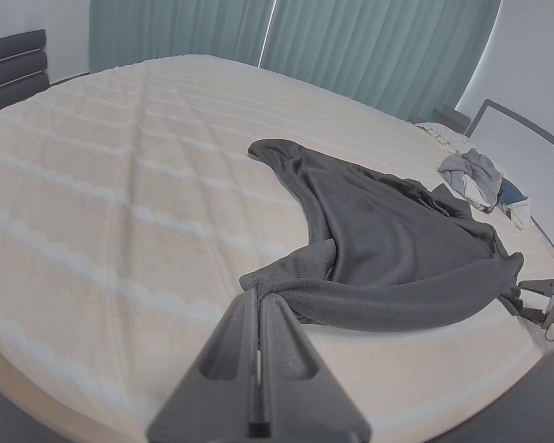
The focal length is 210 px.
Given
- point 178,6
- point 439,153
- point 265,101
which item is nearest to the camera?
point 265,101

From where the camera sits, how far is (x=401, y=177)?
1.488 feet

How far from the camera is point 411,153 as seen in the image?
653 millimetres

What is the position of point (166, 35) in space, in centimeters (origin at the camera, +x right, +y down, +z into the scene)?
(-83.2, -140.3, 112.1)

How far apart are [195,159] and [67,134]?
20.8cm

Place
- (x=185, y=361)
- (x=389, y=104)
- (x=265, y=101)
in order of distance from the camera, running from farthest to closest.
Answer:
(x=389, y=104), (x=265, y=101), (x=185, y=361)

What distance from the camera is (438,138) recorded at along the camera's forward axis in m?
1.092

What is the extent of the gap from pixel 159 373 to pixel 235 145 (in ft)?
0.993

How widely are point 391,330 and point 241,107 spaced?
498 mm

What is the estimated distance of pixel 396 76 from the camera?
4.243ft

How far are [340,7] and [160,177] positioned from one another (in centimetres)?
167.5

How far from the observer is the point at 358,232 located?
24.9cm

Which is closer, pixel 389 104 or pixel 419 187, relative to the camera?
pixel 419 187

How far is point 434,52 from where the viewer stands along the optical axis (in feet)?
3.648

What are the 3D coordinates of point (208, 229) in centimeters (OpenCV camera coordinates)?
(-6.6, 0.9, 20.1)

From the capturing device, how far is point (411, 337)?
18.2 cm

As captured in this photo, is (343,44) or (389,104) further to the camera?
(389,104)

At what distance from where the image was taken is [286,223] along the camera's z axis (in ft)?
0.790

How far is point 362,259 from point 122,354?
0.745ft

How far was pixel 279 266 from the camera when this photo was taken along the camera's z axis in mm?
179

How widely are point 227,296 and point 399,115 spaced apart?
77.16 inches

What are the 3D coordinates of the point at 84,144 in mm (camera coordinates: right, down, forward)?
(-261, -95, 209)
